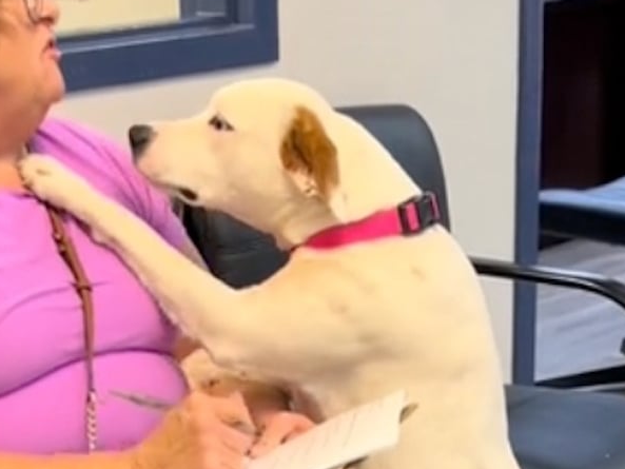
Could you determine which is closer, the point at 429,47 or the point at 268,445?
the point at 268,445

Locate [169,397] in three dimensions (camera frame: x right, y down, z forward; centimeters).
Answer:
(-15, 17, 157)

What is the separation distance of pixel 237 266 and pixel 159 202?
30cm

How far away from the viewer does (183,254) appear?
66.3 inches

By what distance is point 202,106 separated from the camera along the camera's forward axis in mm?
2185

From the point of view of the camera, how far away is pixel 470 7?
2.52 meters

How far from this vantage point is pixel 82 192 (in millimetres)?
1562

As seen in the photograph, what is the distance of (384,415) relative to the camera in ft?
4.51

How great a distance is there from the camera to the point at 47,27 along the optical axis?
1.55 metres

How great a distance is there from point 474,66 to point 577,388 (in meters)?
1.25

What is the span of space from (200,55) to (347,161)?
61 cm

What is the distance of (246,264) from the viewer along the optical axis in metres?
2.03

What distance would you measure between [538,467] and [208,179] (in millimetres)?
594

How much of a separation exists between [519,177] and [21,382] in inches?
53.2

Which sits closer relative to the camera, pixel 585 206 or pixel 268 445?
pixel 268 445

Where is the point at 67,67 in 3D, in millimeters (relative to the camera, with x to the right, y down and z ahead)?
(-320, -218, 1993)

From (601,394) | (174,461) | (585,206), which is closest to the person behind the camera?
(174,461)

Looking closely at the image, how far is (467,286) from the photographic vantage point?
1638mm

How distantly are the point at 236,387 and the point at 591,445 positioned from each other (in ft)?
1.75

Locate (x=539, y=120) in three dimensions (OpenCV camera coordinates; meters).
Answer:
(0.39, -0.20, 2.69)

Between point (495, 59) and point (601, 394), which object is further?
point (495, 59)

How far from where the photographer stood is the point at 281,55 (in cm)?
227

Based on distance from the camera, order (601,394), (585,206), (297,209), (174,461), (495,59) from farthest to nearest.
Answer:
1. (585,206)
2. (495,59)
3. (601,394)
4. (297,209)
5. (174,461)
